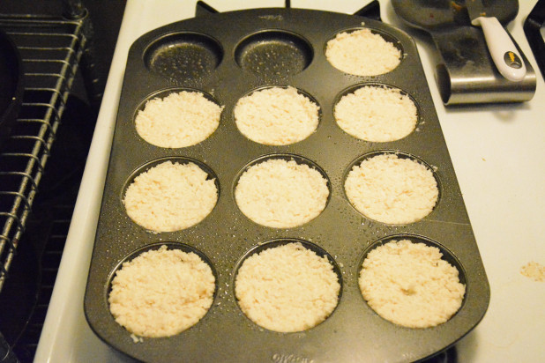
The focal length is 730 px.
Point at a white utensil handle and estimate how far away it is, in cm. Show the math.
Location: (502, 48)
Endpoints: (482, 17), (520, 80)
Size in the image = √((520 - 482)² + (80 - 17)²) = 74 px
Actual size ≈ 7.5 cm
Distance = focal length · actual size / size in the image = 730 · 7.5 / 74 = 74.0 cm
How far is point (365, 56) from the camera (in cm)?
77.8
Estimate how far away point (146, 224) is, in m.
0.649
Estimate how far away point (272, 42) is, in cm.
81.1
